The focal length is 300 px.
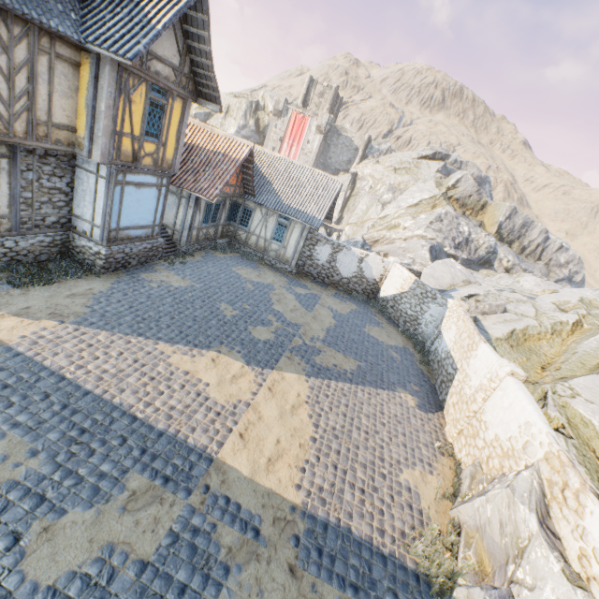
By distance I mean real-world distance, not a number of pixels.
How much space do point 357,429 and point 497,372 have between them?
466cm

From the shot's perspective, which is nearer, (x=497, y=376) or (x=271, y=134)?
(x=497, y=376)

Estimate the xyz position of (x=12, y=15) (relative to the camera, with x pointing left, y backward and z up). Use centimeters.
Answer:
(675, -705, 669)

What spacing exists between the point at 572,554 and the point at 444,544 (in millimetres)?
2422

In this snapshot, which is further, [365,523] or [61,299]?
[61,299]

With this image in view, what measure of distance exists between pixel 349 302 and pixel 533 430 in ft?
40.3

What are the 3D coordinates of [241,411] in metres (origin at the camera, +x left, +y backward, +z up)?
(1.57, -8.02, -2.99)

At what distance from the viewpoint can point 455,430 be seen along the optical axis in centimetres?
1001

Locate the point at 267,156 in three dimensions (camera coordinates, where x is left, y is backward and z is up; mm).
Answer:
(2123, -19688, 9382)

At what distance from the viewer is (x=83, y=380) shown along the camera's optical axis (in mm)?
7125

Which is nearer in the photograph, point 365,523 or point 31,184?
point 365,523

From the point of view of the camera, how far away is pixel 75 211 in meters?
11.2

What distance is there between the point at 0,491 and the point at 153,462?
223 cm

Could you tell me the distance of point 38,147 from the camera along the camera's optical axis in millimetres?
8805

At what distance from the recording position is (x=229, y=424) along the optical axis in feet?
24.7

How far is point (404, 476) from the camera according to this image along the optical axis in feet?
26.5

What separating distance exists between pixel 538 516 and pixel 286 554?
15.8 ft

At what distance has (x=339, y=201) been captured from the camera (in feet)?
157

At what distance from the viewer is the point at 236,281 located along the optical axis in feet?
50.7

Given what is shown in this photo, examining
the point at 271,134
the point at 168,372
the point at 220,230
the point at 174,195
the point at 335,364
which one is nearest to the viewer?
the point at 168,372

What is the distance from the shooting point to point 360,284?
66.7ft

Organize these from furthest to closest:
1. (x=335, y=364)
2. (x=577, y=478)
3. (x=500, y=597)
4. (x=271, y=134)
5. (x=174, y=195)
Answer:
(x=271, y=134), (x=174, y=195), (x=335, y=364), (x=577, y=478), (x=500, y=597)

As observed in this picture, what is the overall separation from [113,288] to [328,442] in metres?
9.11
